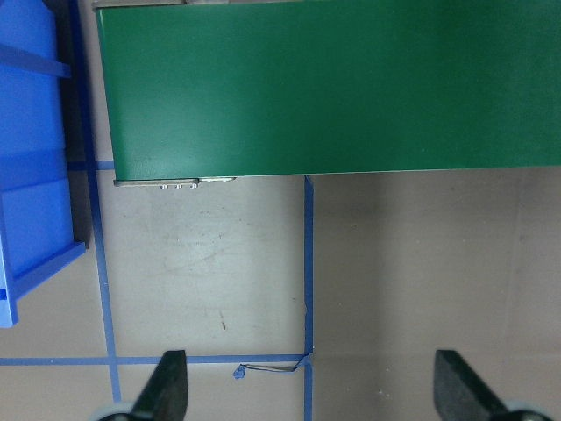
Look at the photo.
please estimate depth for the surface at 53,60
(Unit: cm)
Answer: The surface at 53,60 sits 39.0 cm from the camera.
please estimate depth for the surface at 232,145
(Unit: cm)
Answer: The surface at 232,145 sits 37.3 cm from the camera.
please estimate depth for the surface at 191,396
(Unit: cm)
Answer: The surface at 191,396 sits 51.0 cm from the camera.
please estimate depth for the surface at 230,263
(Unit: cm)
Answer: The surface at 230,263 sits 47.4 cm from the camera.
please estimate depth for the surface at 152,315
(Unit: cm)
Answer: The surface at 152,315 sits 48.7 cm from the camera.
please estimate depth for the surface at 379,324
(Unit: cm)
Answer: The surface at 379,324 sits 49.2 cm from the camera.
